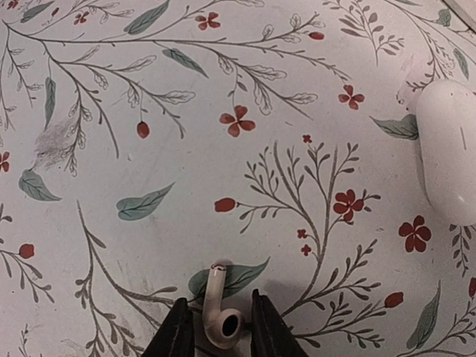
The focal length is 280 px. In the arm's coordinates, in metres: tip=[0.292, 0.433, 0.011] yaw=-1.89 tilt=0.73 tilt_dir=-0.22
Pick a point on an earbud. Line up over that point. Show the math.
Earbud: pixel (223, 325)
Spot straight below the gripper: (221, 307)
Error right in the image ~ 0.001 m
Error up in the image ~ -0.007 m
Image right, in the arm's axes = (cos(yaw), sin(yaw)) = (cos(-1.89), sin(-1.89)) = (-0.314, -0.949)
Image up, in the arm's axes = (-sin(yaw), cos(yaw)) = (0.949, -0.314)
Move = error right * image right + error up * image up = 0.001 * (-0.314, -0.949) + (-0.007) * (0.949, -0.314) = (-0.007, 0.001) m
Target = tip + move = (0.292, 0.433) + (-0.007, 0.001) = (0.285, 0.434) m
Distance to move = sqrt((-0.007)**2 + 0.001**2) = 0.007 m
Lined up before the move (within 0.02 m)? 0.007 < 0.02, so yes
